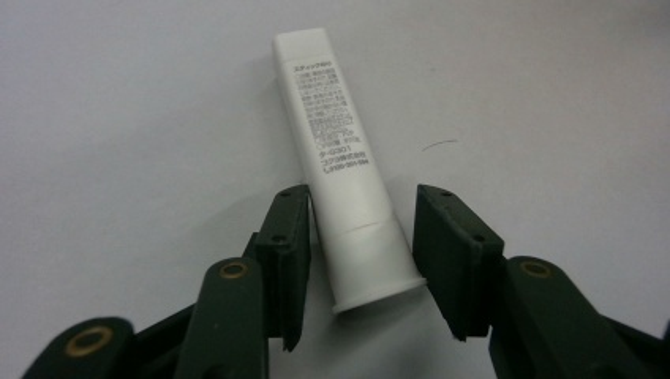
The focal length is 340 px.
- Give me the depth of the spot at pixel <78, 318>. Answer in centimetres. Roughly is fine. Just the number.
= 10
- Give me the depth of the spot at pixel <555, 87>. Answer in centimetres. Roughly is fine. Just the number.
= 14
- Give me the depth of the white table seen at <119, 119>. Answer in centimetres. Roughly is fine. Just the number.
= 12
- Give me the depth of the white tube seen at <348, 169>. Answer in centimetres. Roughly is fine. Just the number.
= 10
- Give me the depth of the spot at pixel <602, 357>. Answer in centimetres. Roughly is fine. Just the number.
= 5
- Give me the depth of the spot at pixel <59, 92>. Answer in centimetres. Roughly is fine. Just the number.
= 12
